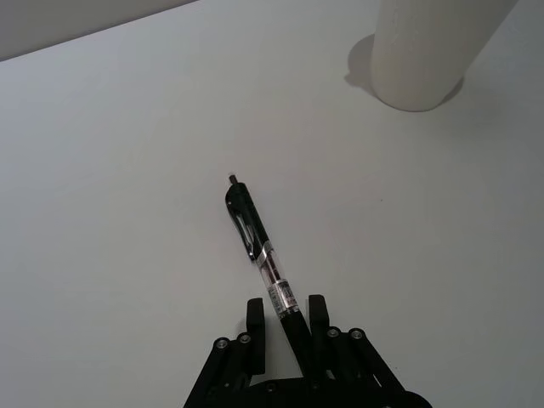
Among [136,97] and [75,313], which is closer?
[75,313]

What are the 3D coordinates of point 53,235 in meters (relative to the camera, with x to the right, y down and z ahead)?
(-0.130, 0.022, 0.196)

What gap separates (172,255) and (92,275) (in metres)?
0.04

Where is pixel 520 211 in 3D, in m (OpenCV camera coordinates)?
(0.156, 0.008, 0.210)

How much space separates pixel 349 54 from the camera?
27.9 centimetres

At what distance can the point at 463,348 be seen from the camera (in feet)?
0.56

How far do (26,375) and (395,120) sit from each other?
0.27m

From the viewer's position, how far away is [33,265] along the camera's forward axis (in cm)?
18.7

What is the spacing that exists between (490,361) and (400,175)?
11.5 centimetres

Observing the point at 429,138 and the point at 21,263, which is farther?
the point at 429,138

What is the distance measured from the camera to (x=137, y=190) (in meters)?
0.21

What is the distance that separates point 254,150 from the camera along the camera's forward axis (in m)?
0.23

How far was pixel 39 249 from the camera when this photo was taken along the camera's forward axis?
0.19 metres

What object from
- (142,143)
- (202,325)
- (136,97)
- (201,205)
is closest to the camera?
(202,325)

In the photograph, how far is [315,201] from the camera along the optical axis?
8.30 inches

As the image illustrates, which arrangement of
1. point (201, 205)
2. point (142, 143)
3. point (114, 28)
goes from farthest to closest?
point (114, 28) → point (142, 143) → point (201, 205)

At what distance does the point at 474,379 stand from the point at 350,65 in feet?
0.75

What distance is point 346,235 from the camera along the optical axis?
0.20 metres

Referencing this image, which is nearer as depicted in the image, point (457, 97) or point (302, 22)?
point (457, 97)

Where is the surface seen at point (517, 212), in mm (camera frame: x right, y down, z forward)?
(154, 8, 209)

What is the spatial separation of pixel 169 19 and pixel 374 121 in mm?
206

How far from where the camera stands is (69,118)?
9.38 inches

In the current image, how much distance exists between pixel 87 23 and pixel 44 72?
0.06m
